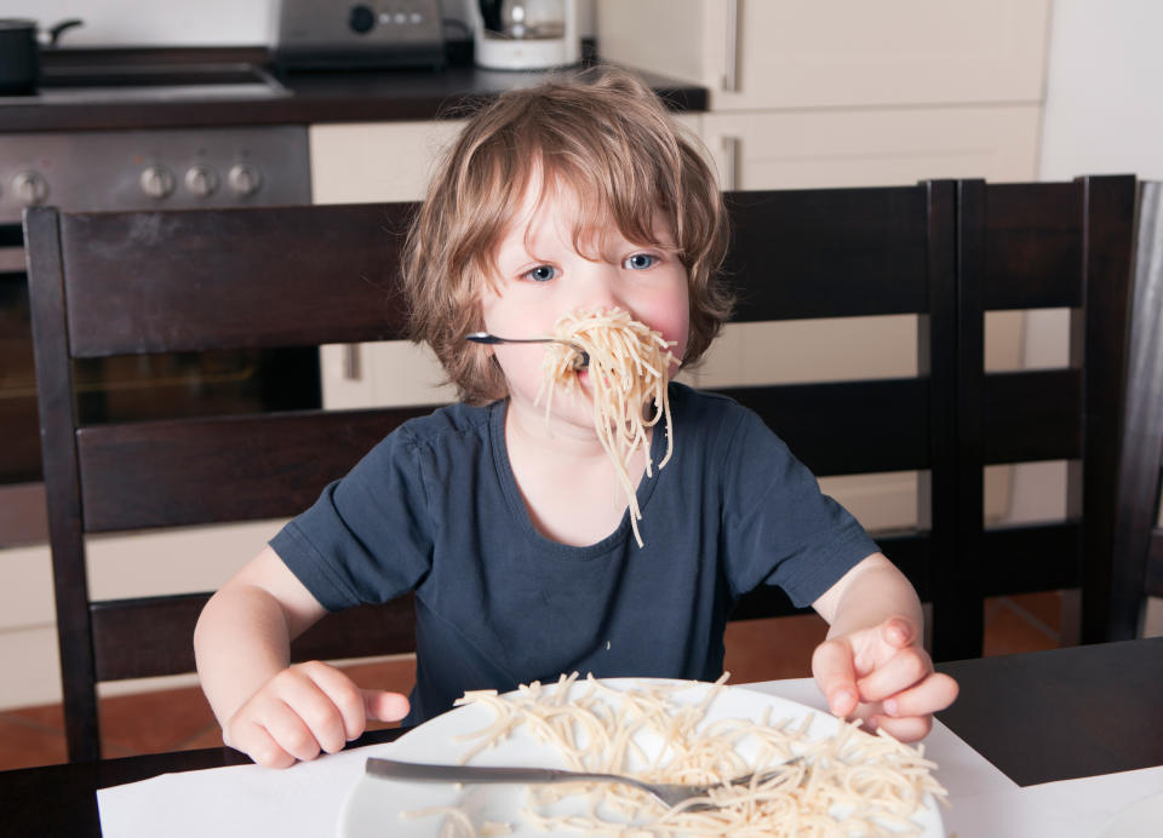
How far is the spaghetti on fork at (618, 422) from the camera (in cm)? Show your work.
Endpoints: (638, 321), (638, 547)
Real span ≈ 15.9 cm
Span in the image = 547 − 321 = 226 px
Focal length ≈ 1190 px
Distance = focal length × real span / span in the image = 1190 × 15.9 / 226 = 83.7 cm
